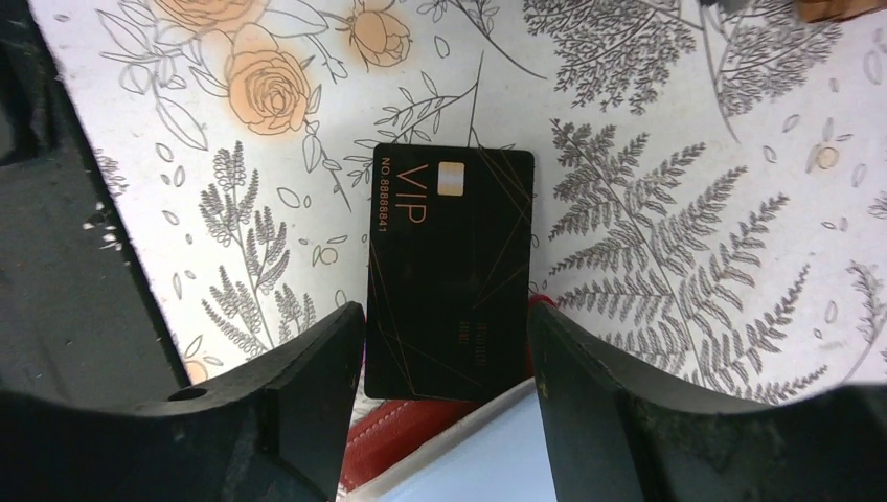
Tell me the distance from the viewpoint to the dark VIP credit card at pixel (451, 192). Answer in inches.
approx. 5.9 in
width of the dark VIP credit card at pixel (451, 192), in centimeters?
approx. 5.4 cm
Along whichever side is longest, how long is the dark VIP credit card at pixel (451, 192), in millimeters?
approx. 87 mm
